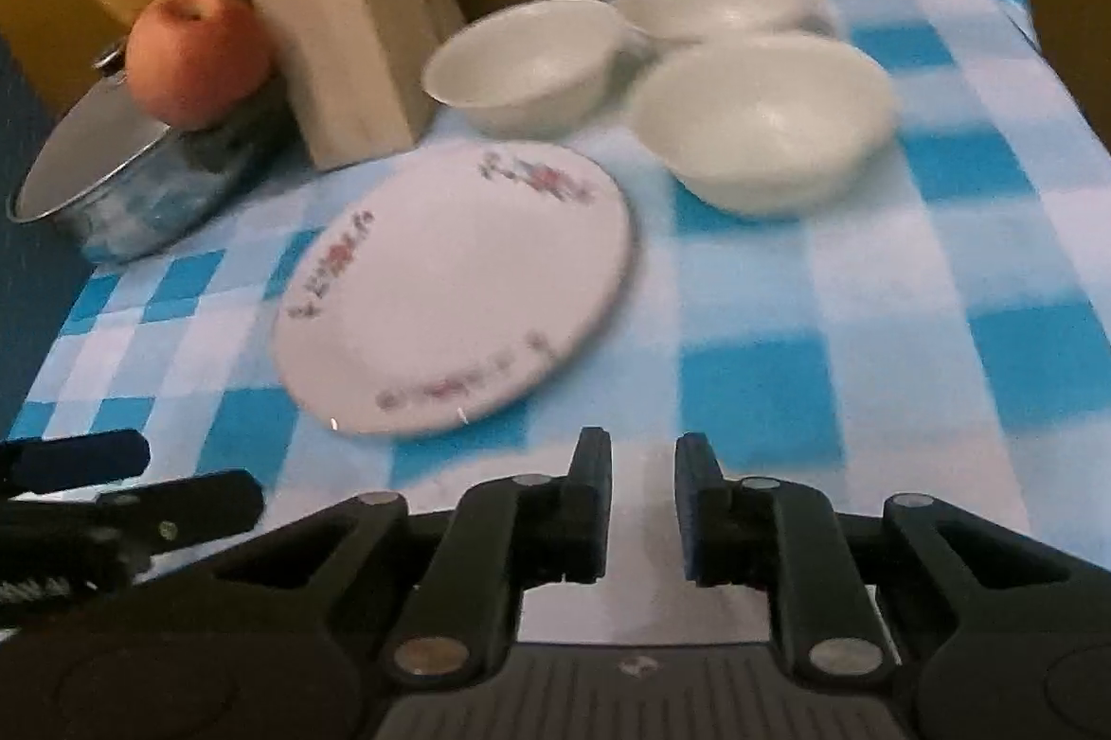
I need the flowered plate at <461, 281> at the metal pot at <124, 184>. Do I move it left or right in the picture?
Left.
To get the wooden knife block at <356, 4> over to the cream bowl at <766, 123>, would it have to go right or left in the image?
Right.
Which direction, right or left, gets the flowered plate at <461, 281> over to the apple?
Left.
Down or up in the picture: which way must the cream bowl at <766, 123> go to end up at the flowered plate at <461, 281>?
Down.
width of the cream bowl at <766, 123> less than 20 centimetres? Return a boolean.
True
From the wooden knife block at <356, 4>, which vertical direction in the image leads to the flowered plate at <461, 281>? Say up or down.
Down.
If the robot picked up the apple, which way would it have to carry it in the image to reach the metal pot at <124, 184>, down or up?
Down.
